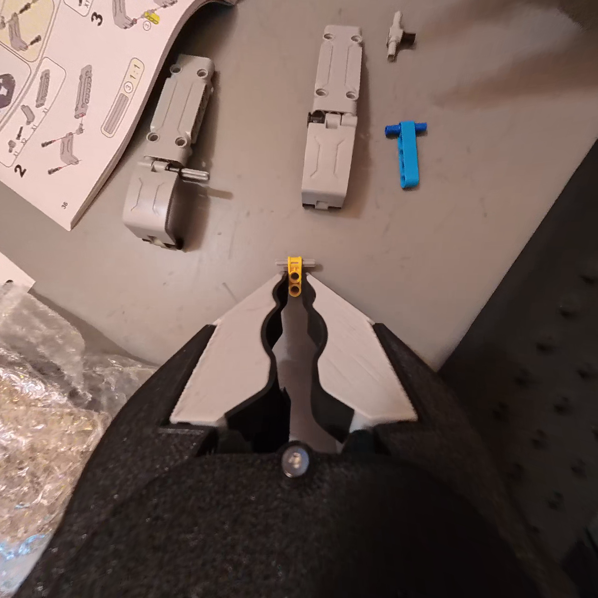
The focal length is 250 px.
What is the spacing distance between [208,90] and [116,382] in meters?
0.178

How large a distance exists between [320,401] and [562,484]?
154 millimetres

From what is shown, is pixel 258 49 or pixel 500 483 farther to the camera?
pixel 258 49

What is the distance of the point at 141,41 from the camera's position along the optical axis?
0.472 ft

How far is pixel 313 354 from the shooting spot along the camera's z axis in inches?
6.09

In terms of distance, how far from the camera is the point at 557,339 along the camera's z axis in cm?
13.2

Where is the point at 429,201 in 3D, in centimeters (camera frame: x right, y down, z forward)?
(8.0, -6.0, 15.5)

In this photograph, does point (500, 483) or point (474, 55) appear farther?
point (474, 55)

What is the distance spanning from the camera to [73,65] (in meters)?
0.152

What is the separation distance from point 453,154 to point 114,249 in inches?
8.69

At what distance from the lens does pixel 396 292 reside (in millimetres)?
154

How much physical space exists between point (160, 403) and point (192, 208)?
0.425 ft

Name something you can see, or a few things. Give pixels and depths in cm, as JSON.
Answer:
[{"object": "open instruction booklet", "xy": [64, 81], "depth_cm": 15.4}, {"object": "grey table", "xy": [404, 246], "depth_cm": 15.5}, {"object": "pin", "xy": [407, 152], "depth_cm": 14.9}, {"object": "black mat", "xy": [533, 356], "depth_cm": 13.2}, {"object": "small yellow connector", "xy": [294, 275], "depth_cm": 15.0}]

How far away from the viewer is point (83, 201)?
158mm

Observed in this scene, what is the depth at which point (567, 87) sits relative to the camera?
0.154 m

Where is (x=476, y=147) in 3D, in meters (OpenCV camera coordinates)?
(0.109, -0.094, 0.155)

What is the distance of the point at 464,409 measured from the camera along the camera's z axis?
135mm

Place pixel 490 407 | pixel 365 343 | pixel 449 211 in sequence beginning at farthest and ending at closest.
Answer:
1. pixel 449 211
2. pixel 490 407
3. pixel 365 343
